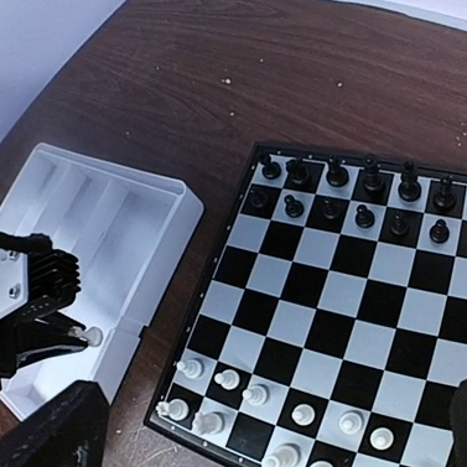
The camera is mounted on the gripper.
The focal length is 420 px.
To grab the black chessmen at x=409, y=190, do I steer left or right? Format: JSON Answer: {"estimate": "right"}
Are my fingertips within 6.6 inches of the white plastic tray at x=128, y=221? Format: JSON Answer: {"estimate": false}
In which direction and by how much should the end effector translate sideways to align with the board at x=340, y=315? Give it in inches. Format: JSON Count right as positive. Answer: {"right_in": 1.9}
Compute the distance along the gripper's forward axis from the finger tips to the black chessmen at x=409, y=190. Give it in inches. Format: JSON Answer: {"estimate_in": 9.4}
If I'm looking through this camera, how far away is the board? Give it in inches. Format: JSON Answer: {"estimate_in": 12.0}
